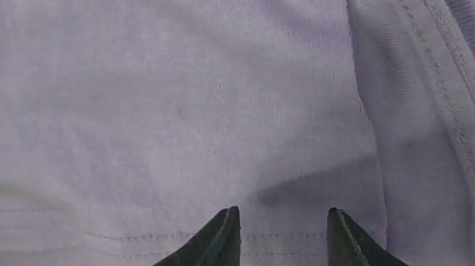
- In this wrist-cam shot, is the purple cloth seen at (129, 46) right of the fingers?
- nope
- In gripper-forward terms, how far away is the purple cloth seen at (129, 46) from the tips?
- 0.045 meters
